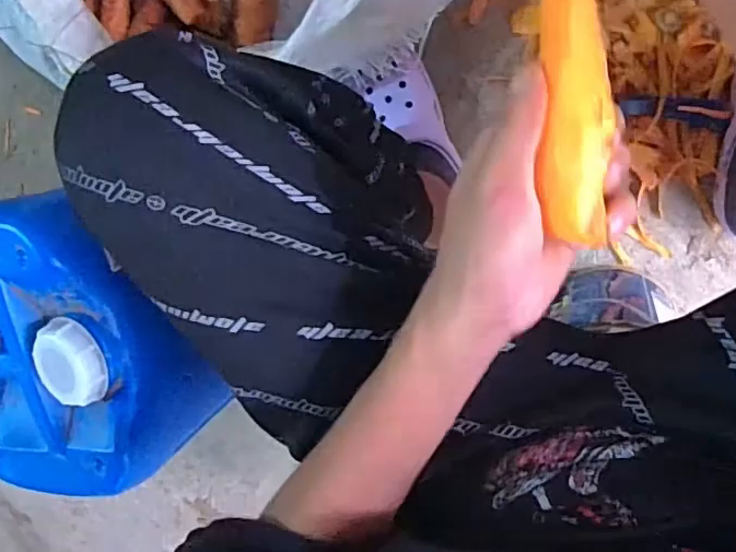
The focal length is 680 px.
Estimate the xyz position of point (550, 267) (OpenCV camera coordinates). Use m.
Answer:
(0.084, -0.004, 0.305)

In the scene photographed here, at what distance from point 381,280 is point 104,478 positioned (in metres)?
0.34

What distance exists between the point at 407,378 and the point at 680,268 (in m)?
0.47

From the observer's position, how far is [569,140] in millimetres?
271

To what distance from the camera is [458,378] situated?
0.33 meters

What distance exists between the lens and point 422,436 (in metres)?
0.34

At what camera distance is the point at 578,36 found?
0.867ft

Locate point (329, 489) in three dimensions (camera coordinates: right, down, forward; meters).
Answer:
(-0.023, 0.109, 0.334)

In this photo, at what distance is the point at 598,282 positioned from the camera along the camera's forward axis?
0.67 metres

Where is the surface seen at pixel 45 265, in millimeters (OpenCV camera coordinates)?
(-261, 0, 498)

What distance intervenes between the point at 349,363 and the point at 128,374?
25.7 centimetres

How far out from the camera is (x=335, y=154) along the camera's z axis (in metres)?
0.40

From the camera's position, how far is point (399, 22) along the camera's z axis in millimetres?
607

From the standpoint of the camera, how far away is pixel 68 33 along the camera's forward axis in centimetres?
62.4

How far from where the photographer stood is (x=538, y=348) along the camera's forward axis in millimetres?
383
